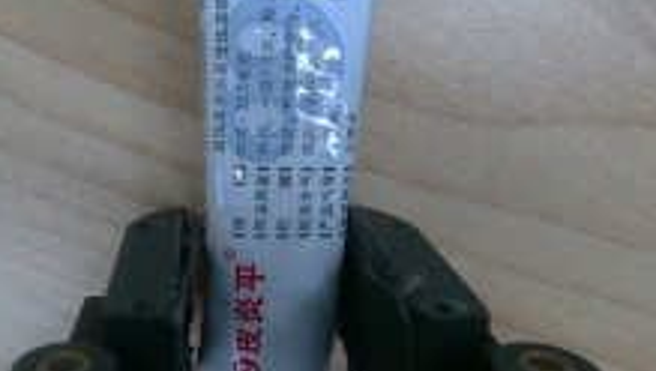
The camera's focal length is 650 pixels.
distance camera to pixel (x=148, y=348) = 6.6 centimetres
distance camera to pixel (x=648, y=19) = 10.8 centimetres
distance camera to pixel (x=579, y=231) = 11.8 centimetres
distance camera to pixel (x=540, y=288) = 12.0 centimetres
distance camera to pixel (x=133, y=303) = 6.7 centimetres
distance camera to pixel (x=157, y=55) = 9.6 centimetres
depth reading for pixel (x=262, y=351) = 8.1 centimetres
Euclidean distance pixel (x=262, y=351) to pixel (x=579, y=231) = 6.3 centimetres
